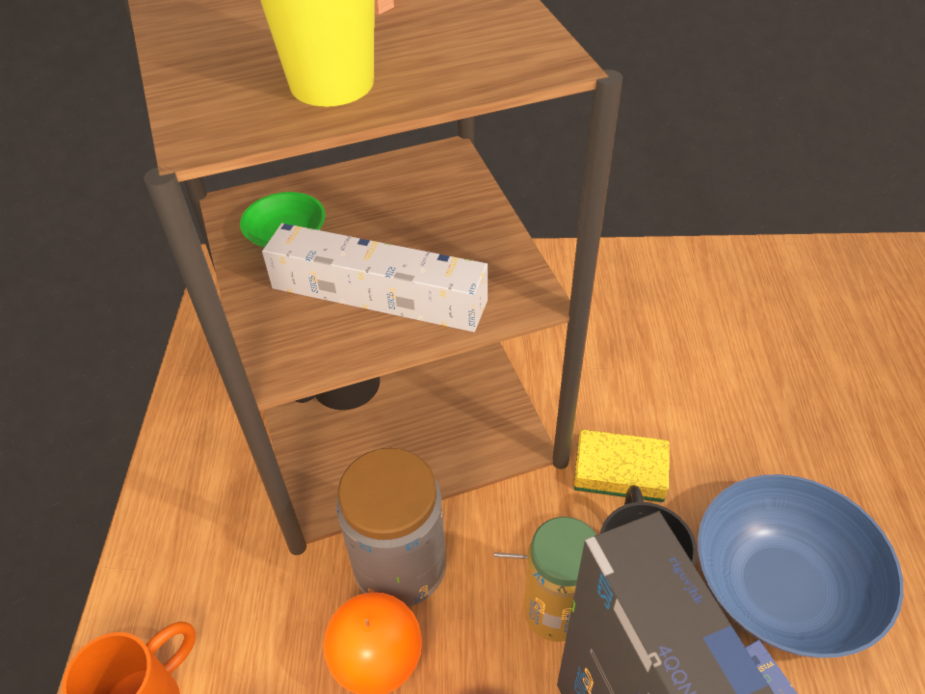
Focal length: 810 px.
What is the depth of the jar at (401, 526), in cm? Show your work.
Physical span ≈ 8.4 cm
Opposite edges: (342, 531), (443, 523)
Span in pixels = sqrt((443 - 342)^2 + (531 - 523)^2) = 101 px
Distance from the camera = focal length * physical span / span in pixels = 810 * 8.4 / 101 = 67.4 cm
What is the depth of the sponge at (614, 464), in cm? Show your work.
Physical span ≈ 9.2 cm
Opposite edges: (576, 460), (668, 471)
Span in pixels = sqrt((668 - 576)^2 + (471 - 460)^2) = 93 px
Distance from the camera = focal length * physical span / span in pixels = 810 * 9.2 / 93 = 80.1 cm
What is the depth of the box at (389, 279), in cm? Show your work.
Physical span ≈ 19.1 cm
Opposite edges: (263, 254), (486, 299)
Span in pixels = sqrt((486 - 263)^2 + (299 - 254)^2) = 227 px
Distance from the camera = focal length * physical span / span in pixels = 810 * 19.1 / 227 = 68.2 cm
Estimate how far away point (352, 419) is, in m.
0.889
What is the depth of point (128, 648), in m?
0.679
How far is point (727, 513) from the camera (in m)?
0.778
